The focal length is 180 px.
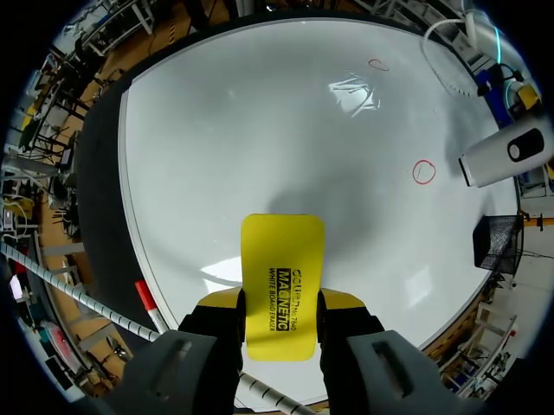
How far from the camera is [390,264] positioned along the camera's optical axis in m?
0.164

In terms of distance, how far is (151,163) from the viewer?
6.51 inches

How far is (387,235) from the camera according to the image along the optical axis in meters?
0.166

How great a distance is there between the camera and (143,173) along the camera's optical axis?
0.165 metres

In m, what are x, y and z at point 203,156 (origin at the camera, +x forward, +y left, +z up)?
(0.166, 0.078, 0.055)

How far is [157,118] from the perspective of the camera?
0.551 feet

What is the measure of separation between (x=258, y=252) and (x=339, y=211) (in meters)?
0.100

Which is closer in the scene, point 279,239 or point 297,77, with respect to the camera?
point 279,239

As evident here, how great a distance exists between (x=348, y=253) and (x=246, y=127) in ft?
0.526

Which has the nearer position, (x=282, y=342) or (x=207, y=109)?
(x=282, y=342)

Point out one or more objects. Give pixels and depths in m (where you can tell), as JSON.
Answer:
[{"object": "probe", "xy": [506, 156]}, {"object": "yellow eraser", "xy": [281, 277], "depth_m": 0.093}]

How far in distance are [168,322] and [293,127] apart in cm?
26.3

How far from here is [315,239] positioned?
9.5cm

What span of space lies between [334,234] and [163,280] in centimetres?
18.8

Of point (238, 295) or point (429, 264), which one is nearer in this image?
point (238, 295)

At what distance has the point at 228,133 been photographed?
0.168 meters

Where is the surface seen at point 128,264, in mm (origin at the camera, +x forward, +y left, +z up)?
(160, 190, -65)

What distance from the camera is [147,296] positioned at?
158mm
